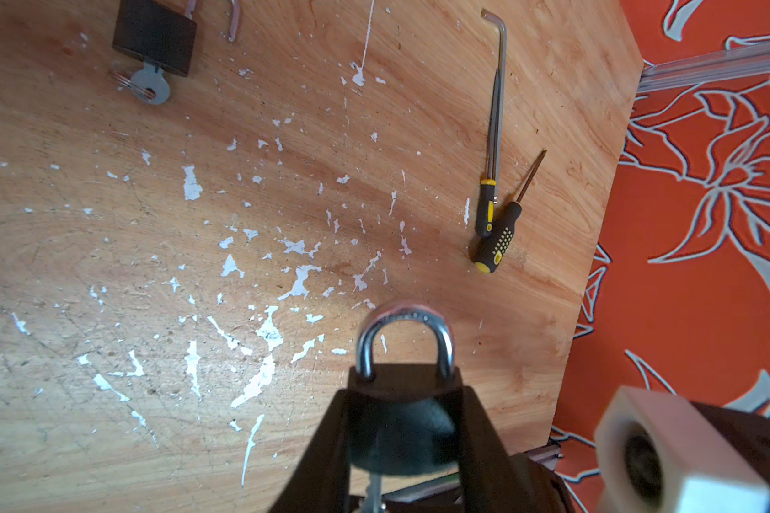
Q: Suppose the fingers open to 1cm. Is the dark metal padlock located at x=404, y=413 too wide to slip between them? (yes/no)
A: yes
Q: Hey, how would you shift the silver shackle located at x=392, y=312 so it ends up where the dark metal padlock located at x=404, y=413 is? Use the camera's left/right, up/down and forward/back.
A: right: 0.3cm; down: 2.5cm; back: 0.2cm
